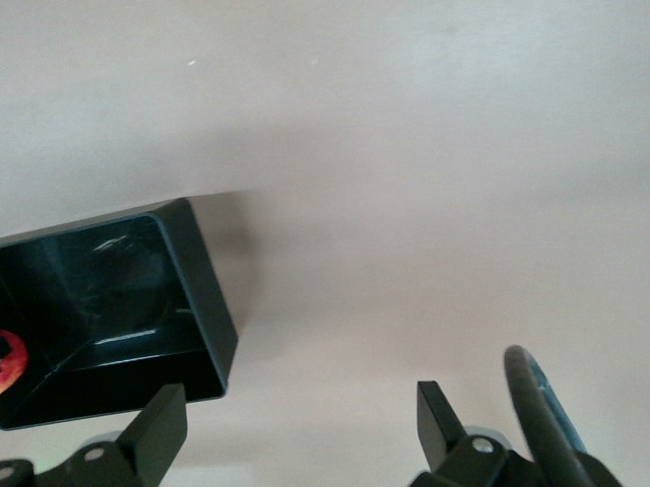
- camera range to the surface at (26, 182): 19.9 in
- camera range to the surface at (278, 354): 22.8 in
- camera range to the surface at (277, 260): 20.6 in
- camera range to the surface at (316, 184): 18.9 in
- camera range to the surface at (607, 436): 23.3 in
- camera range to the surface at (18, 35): 17.3 in
